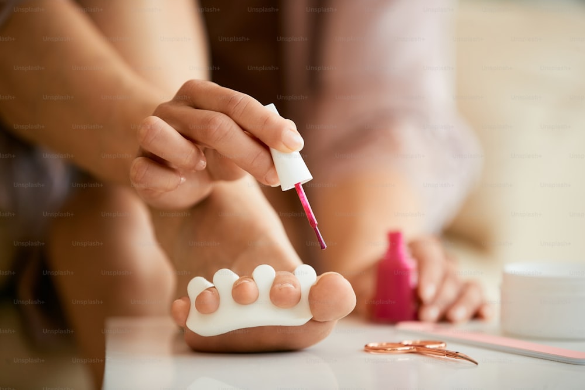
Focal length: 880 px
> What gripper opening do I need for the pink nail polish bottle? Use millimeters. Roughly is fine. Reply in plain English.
Best guess: 24 millimetres.
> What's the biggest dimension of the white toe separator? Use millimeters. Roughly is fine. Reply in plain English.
I'd guess 58 millimetres.
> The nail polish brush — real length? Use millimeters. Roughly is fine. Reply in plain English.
Somewhere around 72 millimetres.
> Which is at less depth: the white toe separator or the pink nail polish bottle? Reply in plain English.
The white toe separator is nearer the lens.
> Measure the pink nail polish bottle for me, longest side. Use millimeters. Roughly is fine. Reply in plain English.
55 millimetres end to end.
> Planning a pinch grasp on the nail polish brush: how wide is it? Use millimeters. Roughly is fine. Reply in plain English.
My estimate is 15 millimetres.
